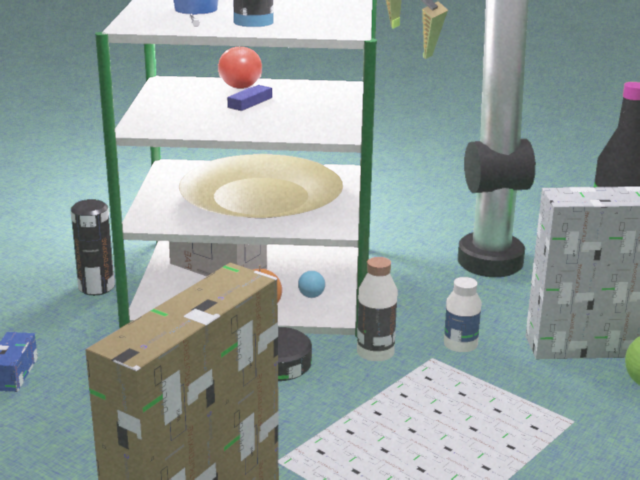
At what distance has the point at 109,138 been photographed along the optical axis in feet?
4.318

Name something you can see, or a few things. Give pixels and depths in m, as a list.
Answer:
- can (92,247): 1.485 m

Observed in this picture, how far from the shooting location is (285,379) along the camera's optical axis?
1321 millimetres

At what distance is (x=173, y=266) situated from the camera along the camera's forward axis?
158.5 cm

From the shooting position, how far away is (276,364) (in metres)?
1.043

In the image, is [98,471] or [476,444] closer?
[98,471]

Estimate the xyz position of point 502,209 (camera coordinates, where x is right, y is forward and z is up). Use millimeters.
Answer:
(272, 1560, 46)

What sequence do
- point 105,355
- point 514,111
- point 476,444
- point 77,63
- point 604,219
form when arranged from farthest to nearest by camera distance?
point 77,63
point 514,111
point 604,219
point 476,444
point 105,355

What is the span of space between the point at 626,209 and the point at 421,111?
3.436 feet

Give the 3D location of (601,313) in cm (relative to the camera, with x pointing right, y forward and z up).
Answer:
(36.5, 135.4, -9.5)

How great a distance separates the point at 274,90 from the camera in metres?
1.507

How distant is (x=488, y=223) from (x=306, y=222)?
31.4 centimetres

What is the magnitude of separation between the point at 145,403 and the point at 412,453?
420 mm

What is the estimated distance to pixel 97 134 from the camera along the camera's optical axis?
214.0cm

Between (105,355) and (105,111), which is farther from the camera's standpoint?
(105,111)

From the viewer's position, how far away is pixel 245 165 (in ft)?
5.131

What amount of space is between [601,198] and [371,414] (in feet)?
1.292

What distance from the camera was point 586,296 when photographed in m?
1.342
